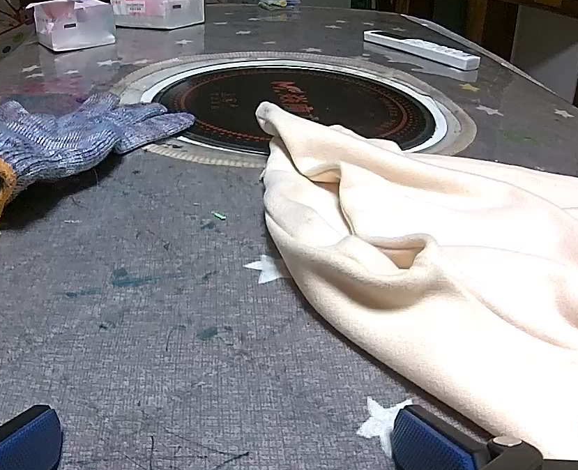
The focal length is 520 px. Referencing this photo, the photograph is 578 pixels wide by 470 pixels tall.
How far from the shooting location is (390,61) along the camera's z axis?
0.577 metres

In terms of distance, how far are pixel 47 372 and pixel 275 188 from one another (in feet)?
0.455

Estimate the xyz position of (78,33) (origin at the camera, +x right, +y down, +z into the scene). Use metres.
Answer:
(-0.259, -0.263, 0.587)

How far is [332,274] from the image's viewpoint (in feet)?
0.612

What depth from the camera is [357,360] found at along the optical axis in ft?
0.592

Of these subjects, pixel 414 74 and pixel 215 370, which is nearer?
pixel 215 370

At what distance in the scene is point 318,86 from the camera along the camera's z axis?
477 millimetres

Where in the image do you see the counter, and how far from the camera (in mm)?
[155,368], 170 mm

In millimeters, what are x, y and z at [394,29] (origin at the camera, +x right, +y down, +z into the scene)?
(177, -334, 785)

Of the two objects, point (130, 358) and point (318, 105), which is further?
point (318, 105)

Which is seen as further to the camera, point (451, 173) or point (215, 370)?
point (451, 173)

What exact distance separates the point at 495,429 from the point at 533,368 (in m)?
0.026

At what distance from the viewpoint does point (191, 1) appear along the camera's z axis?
68.8cm

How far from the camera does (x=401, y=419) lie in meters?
0.138

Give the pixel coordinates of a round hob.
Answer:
[295,107]

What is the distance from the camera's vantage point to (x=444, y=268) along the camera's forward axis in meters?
0.177

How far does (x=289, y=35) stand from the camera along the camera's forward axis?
672 millimetres

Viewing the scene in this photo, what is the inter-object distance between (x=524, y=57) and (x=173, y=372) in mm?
3118

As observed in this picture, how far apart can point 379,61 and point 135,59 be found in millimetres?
277
